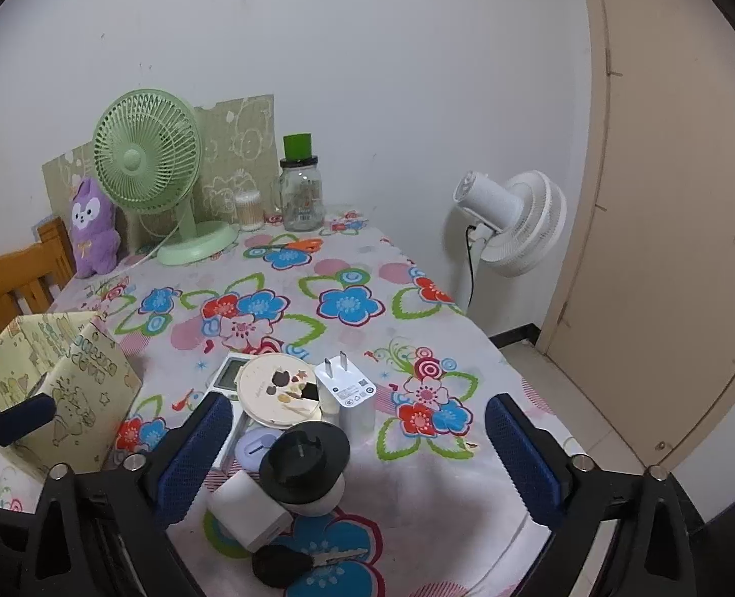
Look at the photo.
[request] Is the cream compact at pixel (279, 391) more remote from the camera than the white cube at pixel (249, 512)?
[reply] Yes
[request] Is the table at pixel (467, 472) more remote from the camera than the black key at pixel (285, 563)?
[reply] Yes
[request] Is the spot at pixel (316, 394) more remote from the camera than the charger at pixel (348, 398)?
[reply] Yes
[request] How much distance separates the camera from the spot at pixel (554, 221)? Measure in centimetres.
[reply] The camera is 58.5 cm from the spot at pixel (554, 221).
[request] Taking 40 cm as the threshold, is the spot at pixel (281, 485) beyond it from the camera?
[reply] No
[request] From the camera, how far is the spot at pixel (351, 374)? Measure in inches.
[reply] Close to 8.5 in.
